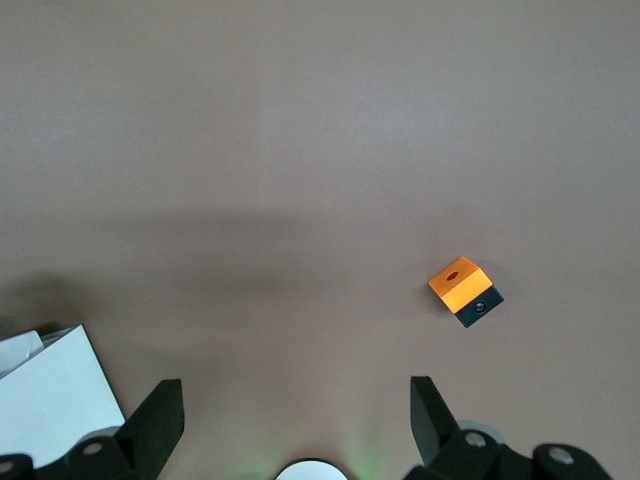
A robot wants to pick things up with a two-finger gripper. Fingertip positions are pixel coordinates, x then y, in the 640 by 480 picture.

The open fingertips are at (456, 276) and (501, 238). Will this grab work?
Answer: No

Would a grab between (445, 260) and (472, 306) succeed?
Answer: No

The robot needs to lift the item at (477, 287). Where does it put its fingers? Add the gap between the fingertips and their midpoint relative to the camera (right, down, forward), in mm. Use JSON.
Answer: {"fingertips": [[443, 310], [488, 273]], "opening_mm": 90, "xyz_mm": [224, 79, 603]}

